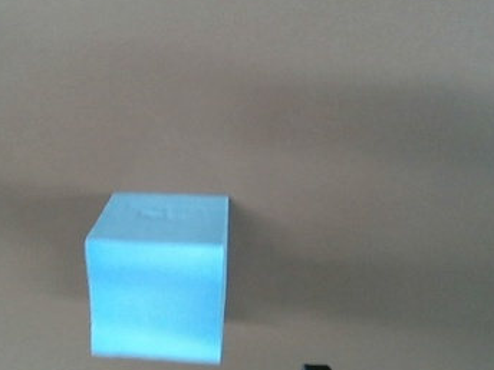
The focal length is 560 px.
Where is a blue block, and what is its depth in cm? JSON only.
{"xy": [160, 278], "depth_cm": 24.5}
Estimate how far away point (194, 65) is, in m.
0.272
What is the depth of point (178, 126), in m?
0.283
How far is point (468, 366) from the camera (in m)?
0.312
